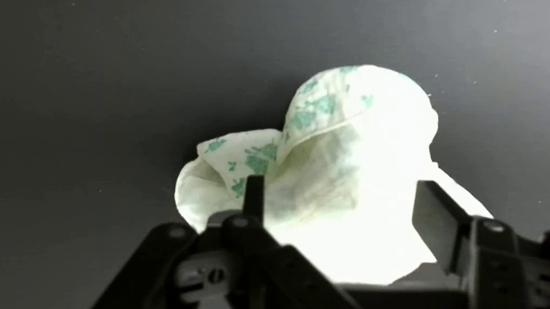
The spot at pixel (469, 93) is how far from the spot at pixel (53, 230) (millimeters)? 318 millimetres.
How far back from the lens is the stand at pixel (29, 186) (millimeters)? I can't spot any stand.
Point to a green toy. I can't spot any green toy.
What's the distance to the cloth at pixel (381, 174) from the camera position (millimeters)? 177 millimetres.
